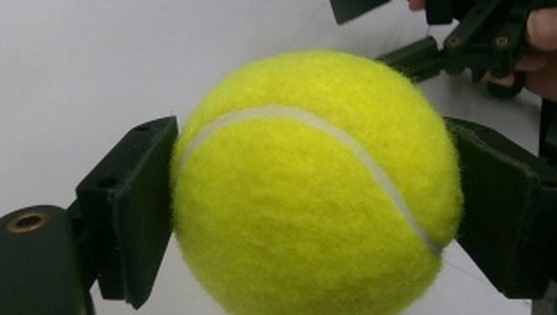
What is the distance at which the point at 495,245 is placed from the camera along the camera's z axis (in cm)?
8.6

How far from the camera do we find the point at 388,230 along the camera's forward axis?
0.255 ft

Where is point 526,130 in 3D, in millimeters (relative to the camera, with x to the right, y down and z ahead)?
(191, -21, 294)

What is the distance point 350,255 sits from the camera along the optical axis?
0.253 feet

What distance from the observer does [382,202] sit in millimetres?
77

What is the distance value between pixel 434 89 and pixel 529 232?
0.807ft

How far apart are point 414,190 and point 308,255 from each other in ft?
0.09

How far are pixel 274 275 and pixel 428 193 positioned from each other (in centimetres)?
3.7

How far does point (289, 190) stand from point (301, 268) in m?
0.02

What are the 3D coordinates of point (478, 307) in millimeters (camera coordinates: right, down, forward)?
(107, 80, 199)

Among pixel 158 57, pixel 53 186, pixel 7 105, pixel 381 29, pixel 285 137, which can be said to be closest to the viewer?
pixel 285 137

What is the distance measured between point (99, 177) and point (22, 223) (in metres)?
0.02

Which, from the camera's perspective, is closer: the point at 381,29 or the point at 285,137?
the point at 285,137

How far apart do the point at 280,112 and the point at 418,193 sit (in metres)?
0.03

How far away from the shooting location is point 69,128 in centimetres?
21.9

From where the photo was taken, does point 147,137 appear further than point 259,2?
No

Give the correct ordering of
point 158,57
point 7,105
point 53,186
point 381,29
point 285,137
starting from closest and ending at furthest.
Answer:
point 285,137, point 53,186, point 7,105, point 158,57, point 381,29

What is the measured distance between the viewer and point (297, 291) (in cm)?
7.9

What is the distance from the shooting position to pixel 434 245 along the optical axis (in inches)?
3.29

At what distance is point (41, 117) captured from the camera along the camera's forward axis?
220 mm

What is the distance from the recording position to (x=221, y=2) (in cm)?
32.1

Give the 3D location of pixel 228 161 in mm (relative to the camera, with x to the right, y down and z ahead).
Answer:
(-10, 1, 81)

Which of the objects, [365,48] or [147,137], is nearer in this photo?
[147,137]
